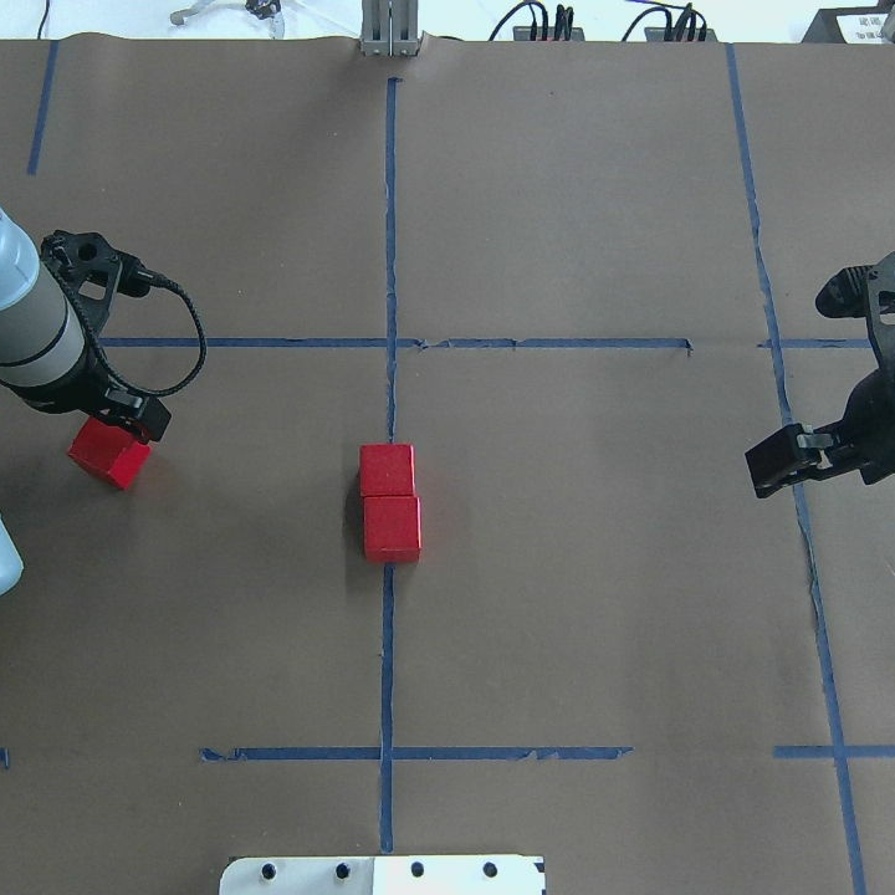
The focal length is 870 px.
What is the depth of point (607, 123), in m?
0.996
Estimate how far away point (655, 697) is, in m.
0.772
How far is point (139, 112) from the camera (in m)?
0.997
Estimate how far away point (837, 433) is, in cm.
58.9
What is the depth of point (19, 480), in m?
0.842
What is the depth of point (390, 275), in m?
0.928
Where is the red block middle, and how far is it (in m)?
(385, 468), 0.794 m
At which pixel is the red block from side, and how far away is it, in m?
(392, 523), 0.779 m
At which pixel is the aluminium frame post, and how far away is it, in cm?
(389, 27), 99.2 cm
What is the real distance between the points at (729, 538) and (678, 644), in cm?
11.5
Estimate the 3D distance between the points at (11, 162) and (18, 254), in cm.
54.0
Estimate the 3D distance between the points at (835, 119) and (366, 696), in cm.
82.9
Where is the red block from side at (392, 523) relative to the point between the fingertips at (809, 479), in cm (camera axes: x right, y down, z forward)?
-33.4, 4.3, 8.8
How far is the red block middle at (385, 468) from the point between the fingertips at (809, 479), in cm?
35.5
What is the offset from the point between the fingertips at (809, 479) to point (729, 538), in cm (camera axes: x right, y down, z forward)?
-1.5, 6.2, 13.4
